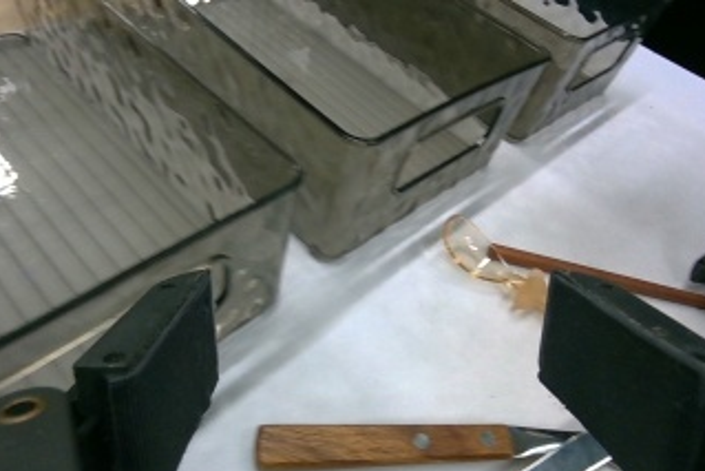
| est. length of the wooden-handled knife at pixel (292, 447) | 5 in |
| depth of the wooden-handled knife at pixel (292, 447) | 7 in |
